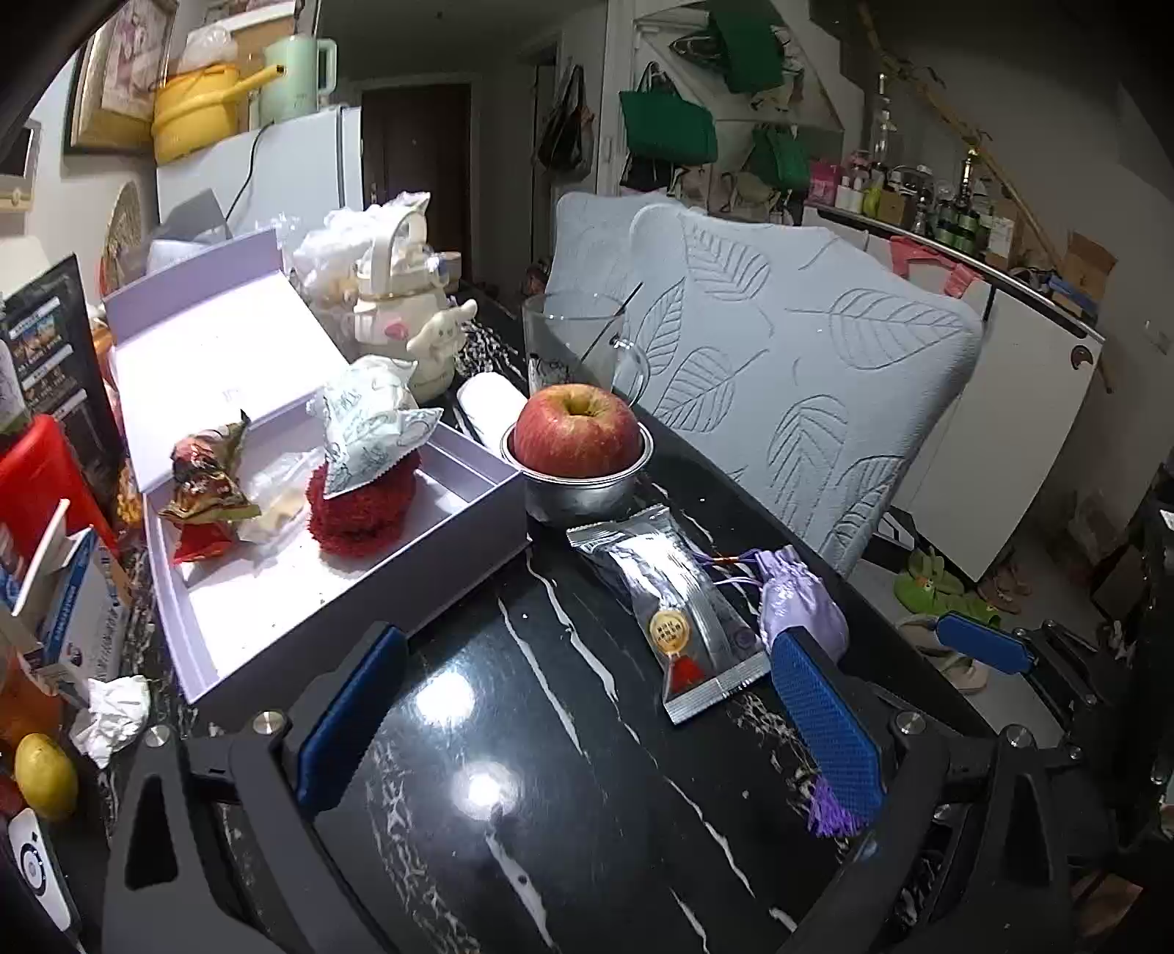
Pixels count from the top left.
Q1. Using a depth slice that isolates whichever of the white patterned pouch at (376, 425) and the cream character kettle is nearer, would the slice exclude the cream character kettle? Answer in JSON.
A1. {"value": "yes"}

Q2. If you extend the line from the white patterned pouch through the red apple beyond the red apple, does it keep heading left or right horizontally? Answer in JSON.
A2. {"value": "right"}

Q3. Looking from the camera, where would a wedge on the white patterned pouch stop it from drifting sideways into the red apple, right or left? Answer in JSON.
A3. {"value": "right"}

